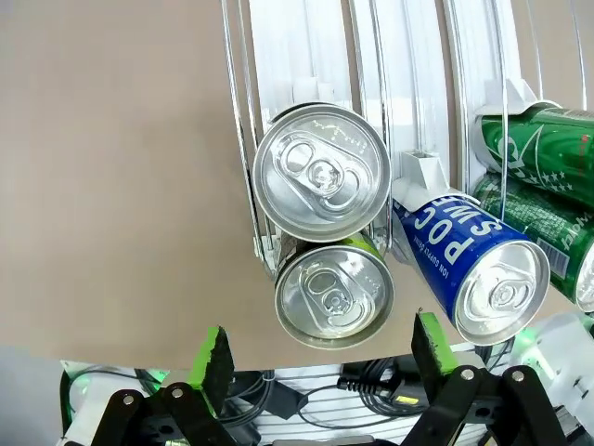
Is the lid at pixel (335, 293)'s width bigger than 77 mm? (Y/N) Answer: N
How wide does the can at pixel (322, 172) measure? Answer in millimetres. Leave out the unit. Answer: 51
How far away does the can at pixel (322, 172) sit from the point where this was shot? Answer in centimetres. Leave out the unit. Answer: 12.1
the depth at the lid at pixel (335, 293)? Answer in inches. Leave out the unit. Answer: 5.4
